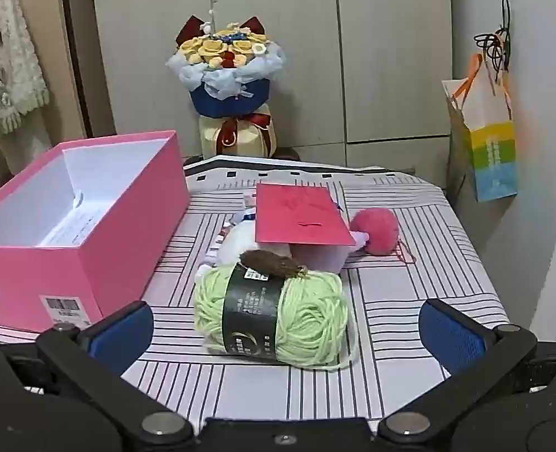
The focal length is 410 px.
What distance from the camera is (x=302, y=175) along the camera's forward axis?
0.687 meters

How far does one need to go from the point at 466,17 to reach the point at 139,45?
96.2 cm

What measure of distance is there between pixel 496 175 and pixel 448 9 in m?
0.582

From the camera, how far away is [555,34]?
1.871ft

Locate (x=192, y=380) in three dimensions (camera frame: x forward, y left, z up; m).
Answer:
(0.326, 0.072, -0.130)

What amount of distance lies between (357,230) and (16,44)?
120.6cm

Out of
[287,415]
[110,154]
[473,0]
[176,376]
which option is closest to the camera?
[287,415]

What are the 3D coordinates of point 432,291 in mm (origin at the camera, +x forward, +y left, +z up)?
(400, -158, -68)

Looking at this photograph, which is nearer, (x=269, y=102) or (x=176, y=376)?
(x=176, y=376)

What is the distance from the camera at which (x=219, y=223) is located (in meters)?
0.556

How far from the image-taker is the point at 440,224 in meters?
0.514

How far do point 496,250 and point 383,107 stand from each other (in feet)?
1.773

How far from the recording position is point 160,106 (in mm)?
1174

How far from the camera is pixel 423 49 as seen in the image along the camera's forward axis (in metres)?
1.099

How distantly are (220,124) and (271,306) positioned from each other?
77.3 cm

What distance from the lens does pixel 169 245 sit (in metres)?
0.515

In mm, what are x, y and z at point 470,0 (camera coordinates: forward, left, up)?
(953, -546, 634)

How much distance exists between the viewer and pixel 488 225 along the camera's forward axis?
1.015 m

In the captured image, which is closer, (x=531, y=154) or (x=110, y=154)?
(x=110, y=154)

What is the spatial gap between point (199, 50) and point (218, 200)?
0.464m

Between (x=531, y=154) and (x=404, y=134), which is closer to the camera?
(x=531, y=154)

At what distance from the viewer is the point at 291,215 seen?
0.416 m

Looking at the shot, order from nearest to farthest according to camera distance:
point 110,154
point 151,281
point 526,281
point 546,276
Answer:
1. point 151,281
2. point 110,154
3. point 546,276
4. point 526,281
